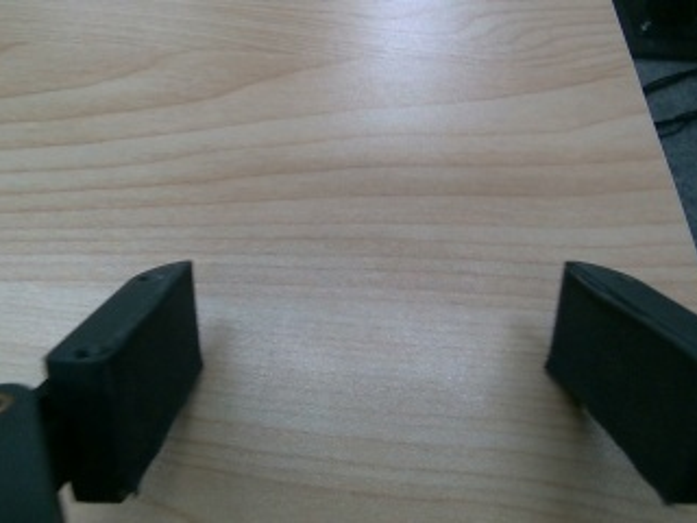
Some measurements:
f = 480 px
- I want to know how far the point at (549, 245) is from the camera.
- Around 11.9 cm.
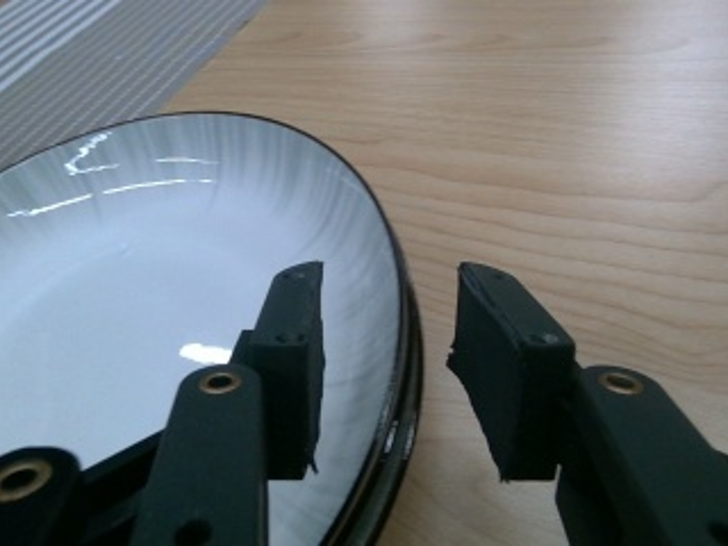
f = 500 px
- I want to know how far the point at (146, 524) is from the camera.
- Around 4.7 cm.
